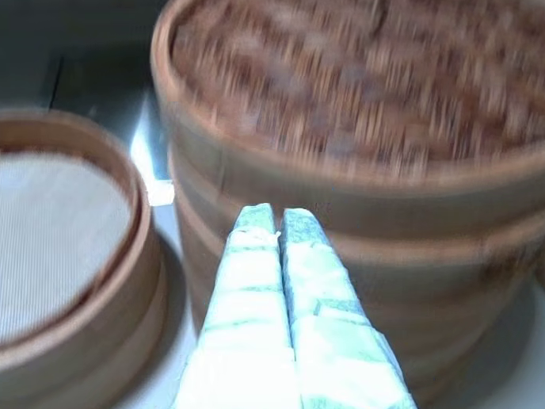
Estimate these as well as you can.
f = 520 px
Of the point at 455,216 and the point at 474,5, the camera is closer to the point at 455,216.
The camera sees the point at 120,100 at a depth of 74.4 cm.
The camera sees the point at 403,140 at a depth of 26.0 cm.
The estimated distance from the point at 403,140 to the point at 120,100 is 57.4 cm.
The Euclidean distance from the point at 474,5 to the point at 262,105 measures 16.5 cm.
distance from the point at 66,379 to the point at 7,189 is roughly 21.0 cm
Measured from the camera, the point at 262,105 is 28.2 cm away.
